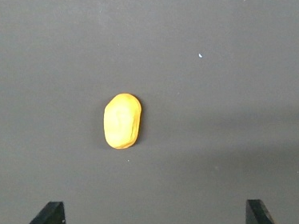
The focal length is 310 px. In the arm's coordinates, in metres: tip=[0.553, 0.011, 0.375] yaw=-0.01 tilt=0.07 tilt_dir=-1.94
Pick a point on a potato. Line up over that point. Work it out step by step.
Potato: at (123, 121)
Where the gripper would land: (175, 105)
Error right in the image: about -0.083 m
Error up in the image: about -0.016 m
Image right, in the arm's axes = (cos(yaw), sin(yaw)) = (cos(-0.01), sin(-0.01)) = (1.000, -0.010)
Image up, in the arm's axes = (-sin(yaw), cos(yaw)) = (0.010, 1.000)
Move = error right * image right + error up * image up = -0.083 * (1.000, -0.010) + (-0.016) * (0.010, 1.000) = (-0.083, -0.015) m
New position = tip + move = (0.553, 0.011) + (-0.083, -0.015) = (0.470, -0.004) m
Distance to move = sqrt((-0.083)^2 + (-0.015)^2) = 0.084 m
Lined up already (within 0.02 m)? 0.084 >= 0.02, so no
